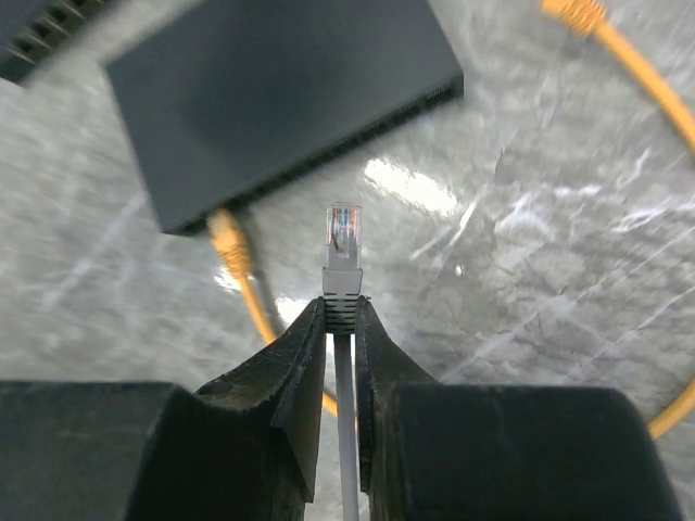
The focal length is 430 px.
- closer: point (193, 472) or point (399, 323): Point (193, 472).
- point (586, 244) z distance from camera: 18.4 cm.
- extra depth of point (112, 126) over point (431, 98): 4.7 cm.
